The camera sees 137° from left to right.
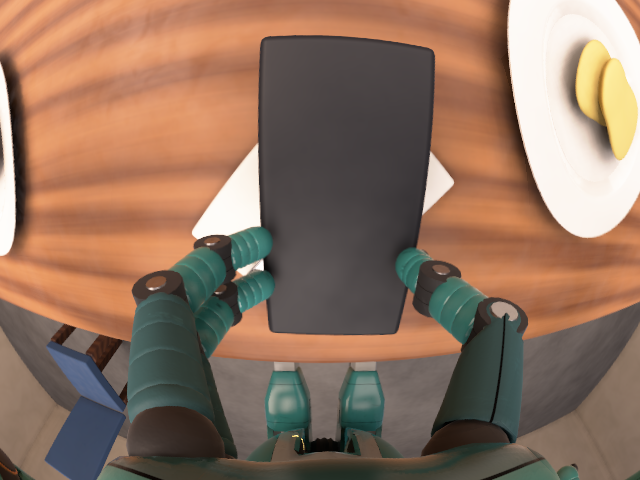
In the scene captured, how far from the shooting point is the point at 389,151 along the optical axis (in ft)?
0.366

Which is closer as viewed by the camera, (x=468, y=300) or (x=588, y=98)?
(x=468, y=300)

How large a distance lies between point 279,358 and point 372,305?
0.179 meters

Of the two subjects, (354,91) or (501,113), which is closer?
(354,91)

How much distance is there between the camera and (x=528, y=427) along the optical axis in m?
2.066

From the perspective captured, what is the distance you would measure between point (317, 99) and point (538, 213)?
24.4 cm

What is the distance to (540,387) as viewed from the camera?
161.1 cm

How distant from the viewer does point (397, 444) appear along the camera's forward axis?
1804 mm

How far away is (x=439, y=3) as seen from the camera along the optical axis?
13.5cm

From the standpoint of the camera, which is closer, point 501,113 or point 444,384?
point 501,113

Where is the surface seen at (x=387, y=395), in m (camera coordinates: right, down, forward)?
(0.419, 0.964, 1.435)

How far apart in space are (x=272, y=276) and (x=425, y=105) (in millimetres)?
112

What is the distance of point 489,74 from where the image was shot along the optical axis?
15.7 centimetres

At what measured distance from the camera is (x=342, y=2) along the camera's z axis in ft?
0.460

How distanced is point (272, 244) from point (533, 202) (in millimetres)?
245

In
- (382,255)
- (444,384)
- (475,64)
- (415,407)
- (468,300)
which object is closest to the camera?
(468,300)

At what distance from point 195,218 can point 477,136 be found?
0.797 ft

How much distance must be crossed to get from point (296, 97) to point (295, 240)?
6.6 cm

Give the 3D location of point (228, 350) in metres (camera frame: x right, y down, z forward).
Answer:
(-0.103, 0.125, 0.273)

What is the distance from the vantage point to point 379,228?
12.6cm

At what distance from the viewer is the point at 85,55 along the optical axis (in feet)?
0.457

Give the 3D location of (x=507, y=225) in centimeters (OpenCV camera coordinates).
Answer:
(17.7, -1.4, 21.1)

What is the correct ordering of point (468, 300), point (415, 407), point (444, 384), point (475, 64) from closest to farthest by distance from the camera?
point (468, 300) < point (475, 64) < point (444, 384) < point (415, 407)
